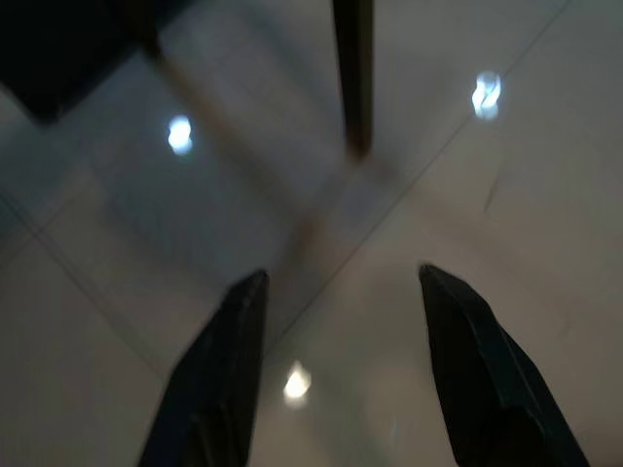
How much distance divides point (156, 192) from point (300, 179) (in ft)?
1.025

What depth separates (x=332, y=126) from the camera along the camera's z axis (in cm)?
84.3

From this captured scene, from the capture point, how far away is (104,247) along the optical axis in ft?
2.784

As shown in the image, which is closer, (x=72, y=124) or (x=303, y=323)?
(x=303, y=323)

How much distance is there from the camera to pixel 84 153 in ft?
3.000

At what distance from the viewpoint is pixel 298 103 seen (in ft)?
2.839

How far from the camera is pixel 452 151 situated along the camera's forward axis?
782 millimetres

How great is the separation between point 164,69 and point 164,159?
0.213 meters

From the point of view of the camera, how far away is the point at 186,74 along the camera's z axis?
0.910 metres

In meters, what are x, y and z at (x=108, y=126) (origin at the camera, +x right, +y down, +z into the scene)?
(-0.470, -0.245, 0.920)

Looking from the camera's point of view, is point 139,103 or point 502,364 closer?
point 502,364

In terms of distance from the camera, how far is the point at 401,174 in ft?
2.589

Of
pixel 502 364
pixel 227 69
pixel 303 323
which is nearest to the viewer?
pixel 502 364

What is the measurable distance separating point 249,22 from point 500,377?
100.8 centimetres

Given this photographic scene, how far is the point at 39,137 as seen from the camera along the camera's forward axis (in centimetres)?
93.7

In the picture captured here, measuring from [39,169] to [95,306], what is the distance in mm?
365

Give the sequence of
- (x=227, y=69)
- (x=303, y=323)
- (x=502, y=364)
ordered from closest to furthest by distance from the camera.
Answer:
(x=502, y=364) < (x=303, y=323) < (x=227, y=69)

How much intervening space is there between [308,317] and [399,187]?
304mm

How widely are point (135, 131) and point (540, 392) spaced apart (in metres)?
0.980

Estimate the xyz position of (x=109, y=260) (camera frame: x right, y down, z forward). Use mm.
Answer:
(-426, 55, 840)

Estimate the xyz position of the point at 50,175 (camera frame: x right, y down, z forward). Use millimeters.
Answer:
(-600, -133, 915)

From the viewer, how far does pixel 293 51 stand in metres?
0.895

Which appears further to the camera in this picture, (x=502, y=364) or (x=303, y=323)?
(x=303, y=323)
